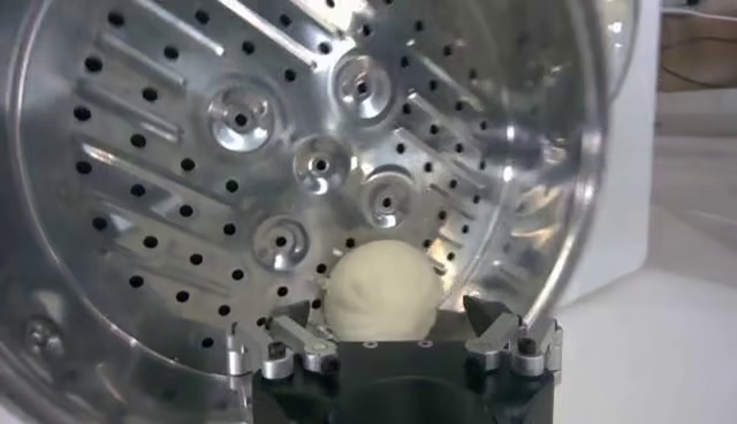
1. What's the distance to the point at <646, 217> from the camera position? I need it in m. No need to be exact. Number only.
0.60
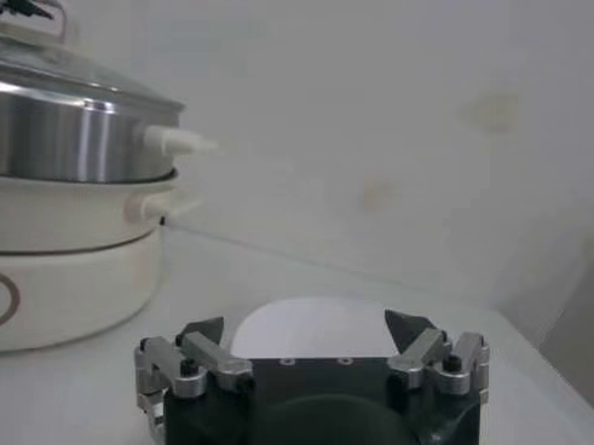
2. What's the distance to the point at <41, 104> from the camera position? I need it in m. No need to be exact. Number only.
0.27
